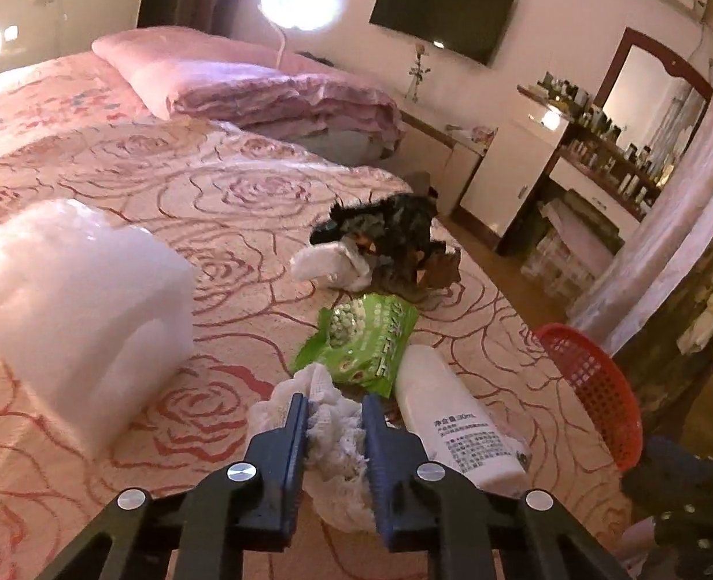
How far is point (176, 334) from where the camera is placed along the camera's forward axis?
134mm

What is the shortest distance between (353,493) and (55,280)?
121mm

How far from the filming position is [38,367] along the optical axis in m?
0.08

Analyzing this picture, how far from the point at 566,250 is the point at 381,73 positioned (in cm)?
166.9

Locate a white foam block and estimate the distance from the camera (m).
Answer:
(71, 304), 0.089 m

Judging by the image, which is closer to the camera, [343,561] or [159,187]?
[343,561]

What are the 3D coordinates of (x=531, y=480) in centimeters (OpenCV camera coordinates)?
(11.1, 11.4, 17.9)

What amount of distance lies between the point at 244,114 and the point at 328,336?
764mm

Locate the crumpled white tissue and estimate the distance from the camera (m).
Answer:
(332, 443), 0.102 m

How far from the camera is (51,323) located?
8.2 centimetres

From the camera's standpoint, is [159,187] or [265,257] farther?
[159,187]

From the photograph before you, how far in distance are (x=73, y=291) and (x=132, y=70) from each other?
3.694 feet

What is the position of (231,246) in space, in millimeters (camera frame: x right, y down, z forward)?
(-85, -31, 234)

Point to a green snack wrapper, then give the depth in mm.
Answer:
(361, 338), 183 mm

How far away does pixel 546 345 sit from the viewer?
407 millimetres

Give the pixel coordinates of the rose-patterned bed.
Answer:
(42,512)

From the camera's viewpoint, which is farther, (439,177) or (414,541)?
(439,177)

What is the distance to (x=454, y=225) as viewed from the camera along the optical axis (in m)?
1.76

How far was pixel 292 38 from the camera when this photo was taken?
249.0 centimetres

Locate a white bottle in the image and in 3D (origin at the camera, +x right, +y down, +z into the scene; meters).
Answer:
(454, 414), at (0.043, 0.053, 0.144)

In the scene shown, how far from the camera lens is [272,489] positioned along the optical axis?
6.9 centimetres

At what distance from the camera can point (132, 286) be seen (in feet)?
0.35
